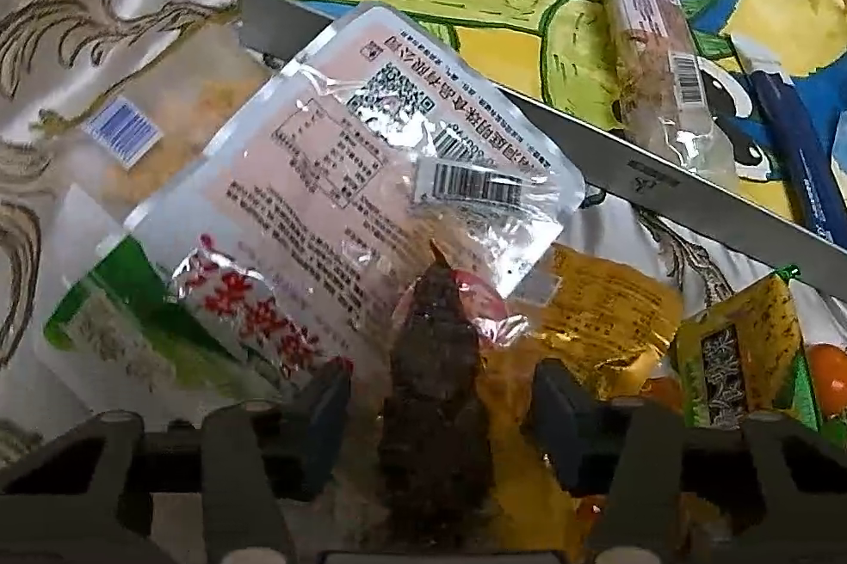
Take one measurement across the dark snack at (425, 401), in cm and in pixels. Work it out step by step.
True size ~ 2.2 cm
Opposite edges: (384, 405), (478, 397)
Size in the image = sqrt((478 - 384)**2 + (405 - 397)**2) = 94 px
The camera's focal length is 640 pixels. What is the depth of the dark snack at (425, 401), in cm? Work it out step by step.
Depth = focal length * true size / size in the image = 640 * 2.2 / 94 = 15.0 cm
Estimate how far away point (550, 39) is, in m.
0.31
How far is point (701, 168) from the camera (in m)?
0.27
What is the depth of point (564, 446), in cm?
11.2
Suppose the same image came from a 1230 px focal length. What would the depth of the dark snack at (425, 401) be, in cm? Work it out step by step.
Depth = focal length * true size / size in the image = 1230 * 2.2 / 94 = 28.8 cm
